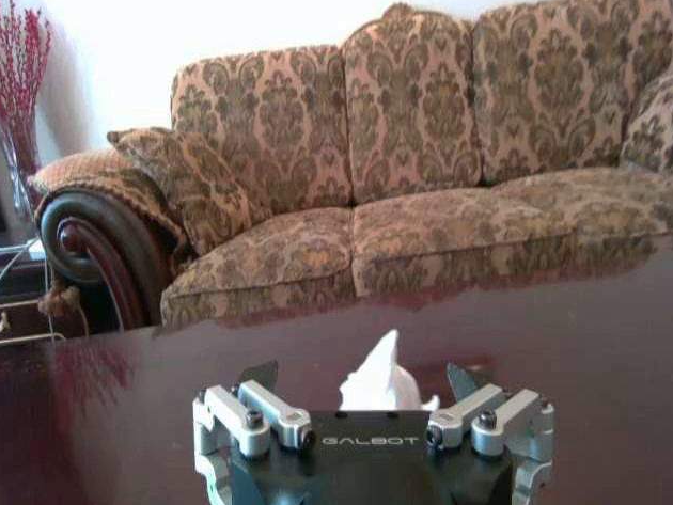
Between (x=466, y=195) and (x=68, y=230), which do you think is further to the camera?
(x=466, y=195)

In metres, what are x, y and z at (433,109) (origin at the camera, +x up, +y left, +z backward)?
(0.420, -0.380, -1.355)

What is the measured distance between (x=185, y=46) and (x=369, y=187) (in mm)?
1038

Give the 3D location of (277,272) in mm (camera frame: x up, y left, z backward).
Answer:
(-39, 149, -884)

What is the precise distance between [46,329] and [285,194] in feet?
2.78

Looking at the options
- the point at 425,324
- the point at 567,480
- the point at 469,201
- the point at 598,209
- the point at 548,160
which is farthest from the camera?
the point at 548,160

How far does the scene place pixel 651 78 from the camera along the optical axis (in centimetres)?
127.8

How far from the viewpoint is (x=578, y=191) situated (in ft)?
3.26

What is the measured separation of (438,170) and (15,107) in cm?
188.1

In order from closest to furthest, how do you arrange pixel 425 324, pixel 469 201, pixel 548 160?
1. pixel 425 324
2. pixel 469 201
3. pixel 548 160

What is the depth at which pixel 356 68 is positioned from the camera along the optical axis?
138.9cm

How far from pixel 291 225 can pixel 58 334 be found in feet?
2.46

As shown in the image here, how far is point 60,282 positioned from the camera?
38.69 inches

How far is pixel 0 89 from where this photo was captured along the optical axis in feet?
5.13

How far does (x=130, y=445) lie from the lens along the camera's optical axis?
0.31 m

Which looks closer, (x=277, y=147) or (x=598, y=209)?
(x=598, y=209)

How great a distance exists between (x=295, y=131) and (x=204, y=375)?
1.09m

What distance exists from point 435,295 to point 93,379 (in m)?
0.45

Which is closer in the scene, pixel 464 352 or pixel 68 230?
pixel 464 352

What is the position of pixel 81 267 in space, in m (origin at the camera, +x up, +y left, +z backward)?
(-0.031, 0.697, -0.953)

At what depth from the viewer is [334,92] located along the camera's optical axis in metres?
1.39

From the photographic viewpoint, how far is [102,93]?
1715 mm

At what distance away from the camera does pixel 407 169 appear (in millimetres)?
1360
